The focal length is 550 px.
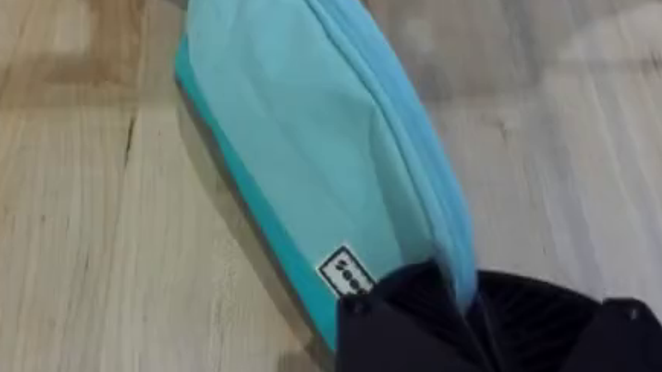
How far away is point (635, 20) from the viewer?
1.323 ft

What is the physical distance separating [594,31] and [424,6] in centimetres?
12.1

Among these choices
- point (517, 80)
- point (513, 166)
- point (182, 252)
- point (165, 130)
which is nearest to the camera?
point (182, 252)

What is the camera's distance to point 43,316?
0.24 meters

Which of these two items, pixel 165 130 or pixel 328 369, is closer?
pixel 328 369

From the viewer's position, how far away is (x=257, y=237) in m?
0.27

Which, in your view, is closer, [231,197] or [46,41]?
[231,197]

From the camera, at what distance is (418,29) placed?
1.180ft

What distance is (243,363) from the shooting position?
0.24 meters

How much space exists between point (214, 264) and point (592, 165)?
0.23 m

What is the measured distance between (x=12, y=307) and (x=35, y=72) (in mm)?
127

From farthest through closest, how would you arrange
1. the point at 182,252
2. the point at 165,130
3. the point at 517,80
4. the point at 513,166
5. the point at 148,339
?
the point at 517,80 > the point at 513,166 > the point at 165,130 > the point at 182,252 > the point at 148,339

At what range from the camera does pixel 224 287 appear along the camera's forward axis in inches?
10.08

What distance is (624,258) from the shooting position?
0.30 m

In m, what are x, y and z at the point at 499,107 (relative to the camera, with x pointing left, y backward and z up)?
(-0.102, -0.340, 0.047)

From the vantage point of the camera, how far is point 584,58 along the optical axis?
0.38 m

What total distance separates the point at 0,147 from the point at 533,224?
0.904ft

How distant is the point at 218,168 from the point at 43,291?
0.10m

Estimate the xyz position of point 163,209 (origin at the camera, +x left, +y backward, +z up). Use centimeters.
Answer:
(8.1, -26.9, -1.2)

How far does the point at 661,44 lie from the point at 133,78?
13.82 inches

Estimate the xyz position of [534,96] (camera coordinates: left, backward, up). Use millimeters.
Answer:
(-126, -350, 55)

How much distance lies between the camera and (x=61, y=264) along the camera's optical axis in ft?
0.81
